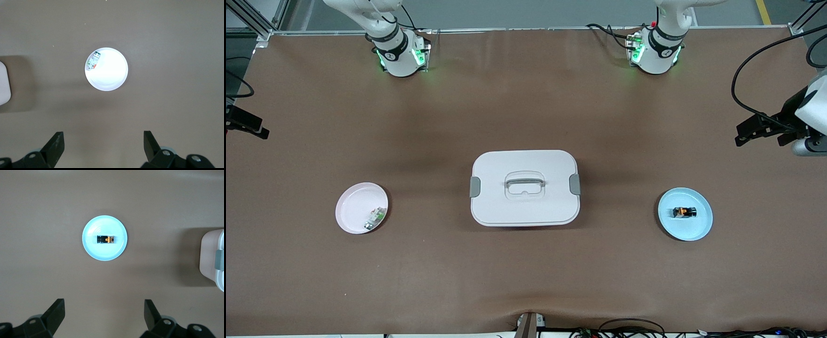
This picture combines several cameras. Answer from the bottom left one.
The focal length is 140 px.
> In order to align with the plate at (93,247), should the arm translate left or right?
left
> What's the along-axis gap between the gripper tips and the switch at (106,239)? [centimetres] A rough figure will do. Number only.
38
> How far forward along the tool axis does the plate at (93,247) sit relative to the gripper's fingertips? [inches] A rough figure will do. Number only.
17
